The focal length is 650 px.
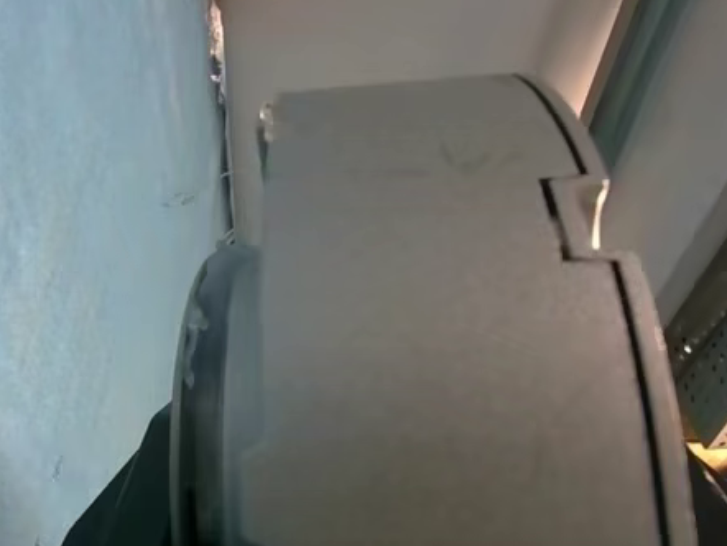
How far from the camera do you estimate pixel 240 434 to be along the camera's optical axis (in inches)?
2.40

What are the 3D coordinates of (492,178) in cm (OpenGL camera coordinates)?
(1.4, 1.0, -7.0)

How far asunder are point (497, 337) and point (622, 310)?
0.01 meters

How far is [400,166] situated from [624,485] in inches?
1.55

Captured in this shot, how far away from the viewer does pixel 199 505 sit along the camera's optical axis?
0.07 metres

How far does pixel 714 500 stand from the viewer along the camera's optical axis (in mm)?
70

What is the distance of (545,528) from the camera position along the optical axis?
0.06 metres

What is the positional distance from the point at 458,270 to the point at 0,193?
0.16 metres

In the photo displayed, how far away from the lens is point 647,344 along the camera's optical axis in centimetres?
6.4

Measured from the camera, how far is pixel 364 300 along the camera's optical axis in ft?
0.21

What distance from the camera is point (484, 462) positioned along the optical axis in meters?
0.06

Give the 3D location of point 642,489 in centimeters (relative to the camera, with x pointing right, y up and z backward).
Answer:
(2.6, -2.1, -6.1)

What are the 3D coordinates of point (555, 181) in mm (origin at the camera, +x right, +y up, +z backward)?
(20, 10, -70)

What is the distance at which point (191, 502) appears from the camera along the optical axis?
0.07 metres

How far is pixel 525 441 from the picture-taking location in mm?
61
